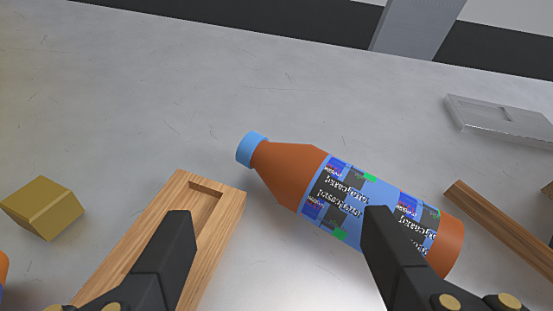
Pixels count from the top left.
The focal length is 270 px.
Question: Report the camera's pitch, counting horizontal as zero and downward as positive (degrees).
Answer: approx. 45°

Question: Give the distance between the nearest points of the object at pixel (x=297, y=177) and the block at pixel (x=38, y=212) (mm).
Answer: approx. 112 mm

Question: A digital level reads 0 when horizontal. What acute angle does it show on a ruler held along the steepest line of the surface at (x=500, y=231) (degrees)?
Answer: approx. 90°

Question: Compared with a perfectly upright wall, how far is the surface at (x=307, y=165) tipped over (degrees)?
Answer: approx. 69°

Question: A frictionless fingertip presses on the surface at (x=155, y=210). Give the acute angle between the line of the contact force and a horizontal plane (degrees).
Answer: approx. 90°

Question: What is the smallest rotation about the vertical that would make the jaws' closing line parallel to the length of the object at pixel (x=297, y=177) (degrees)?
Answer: approx. 32°

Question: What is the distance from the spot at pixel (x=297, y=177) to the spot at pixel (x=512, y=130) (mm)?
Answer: approx. 332 mm

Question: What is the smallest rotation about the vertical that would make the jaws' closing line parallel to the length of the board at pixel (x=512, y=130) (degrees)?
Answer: approx. 9°

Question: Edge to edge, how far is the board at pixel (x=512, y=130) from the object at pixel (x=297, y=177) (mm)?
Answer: approx. 197 mm

